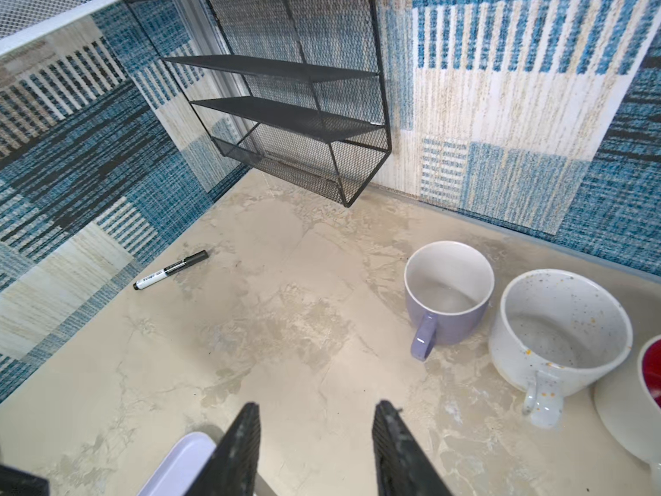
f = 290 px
- From the camera's view, compared with the speckled mug located at x=561, y=328, is the shiny light blue mug located at x=449, y=274 right or left?
- Left
- To get the shiny light blue mug located at x=449, y=274 over to the red-lined mug located at x=642, y=400, would it have to go right or left in the image?
- Right
- Moving the shiny light blue mug located at x=449, y=274 so it sits at the red-lined mug located at x=642, y=400: farther from the camera, or closer to the camera?
- Closer
- Which direction on screen, down or up, brings the red-lined mug located at x=642, y=400 to the shiny light blue mug located at x=449, y=274?
- Up
